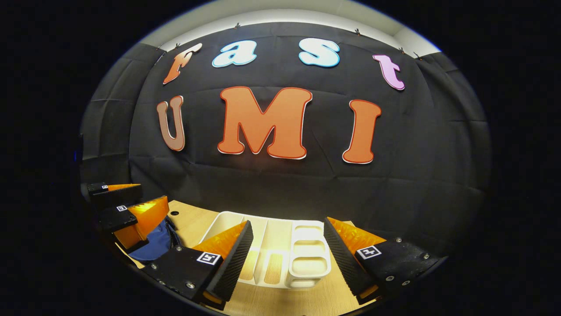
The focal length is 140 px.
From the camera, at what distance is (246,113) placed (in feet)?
1.71

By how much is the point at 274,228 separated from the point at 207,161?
1.483 ft

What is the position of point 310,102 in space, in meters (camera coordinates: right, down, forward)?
(0.119, -0.267, 0.497)

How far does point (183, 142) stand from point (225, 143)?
0.767 feet

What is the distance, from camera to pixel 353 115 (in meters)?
0.49

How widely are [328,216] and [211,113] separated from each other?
31.08 inches

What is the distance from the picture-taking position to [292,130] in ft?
1.73

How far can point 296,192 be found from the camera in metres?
0.60

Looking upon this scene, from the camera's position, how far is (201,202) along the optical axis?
68.1 cm

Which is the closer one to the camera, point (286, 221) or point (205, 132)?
point (286, 221)

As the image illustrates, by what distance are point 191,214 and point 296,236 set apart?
0.62 metres

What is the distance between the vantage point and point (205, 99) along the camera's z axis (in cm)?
51.5

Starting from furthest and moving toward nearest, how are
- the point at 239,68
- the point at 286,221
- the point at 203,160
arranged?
1. the point at 203,160
2. the point at 239,68
3. the point at 286,221

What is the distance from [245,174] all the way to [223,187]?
15.2 centimetres

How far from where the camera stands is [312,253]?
292mm

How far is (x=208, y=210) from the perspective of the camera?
699mm

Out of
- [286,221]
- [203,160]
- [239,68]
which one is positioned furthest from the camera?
[203,160]

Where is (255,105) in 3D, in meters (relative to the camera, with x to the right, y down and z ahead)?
(-0.101, -0.252, 0.511)

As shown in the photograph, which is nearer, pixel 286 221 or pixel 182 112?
pixel 286 221

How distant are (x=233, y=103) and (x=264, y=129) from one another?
0.18 metres

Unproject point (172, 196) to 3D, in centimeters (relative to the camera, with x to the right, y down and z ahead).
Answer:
(-72.9, 26.4, 69.9)

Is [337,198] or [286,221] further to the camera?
[337,198]

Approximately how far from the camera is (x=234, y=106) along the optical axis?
20.25 inches
